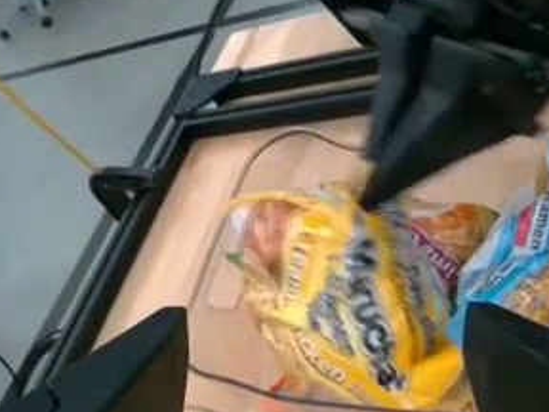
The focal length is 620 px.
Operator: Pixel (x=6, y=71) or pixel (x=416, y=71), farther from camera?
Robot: Pixel (x=6, y=71).
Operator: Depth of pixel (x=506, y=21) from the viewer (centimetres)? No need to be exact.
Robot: 24 cm.
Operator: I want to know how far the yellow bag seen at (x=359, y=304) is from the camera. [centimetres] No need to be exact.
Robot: 28 cm.
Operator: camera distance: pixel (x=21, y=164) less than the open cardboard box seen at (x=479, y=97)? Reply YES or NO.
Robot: This photo doesn't show any open cardboard box.
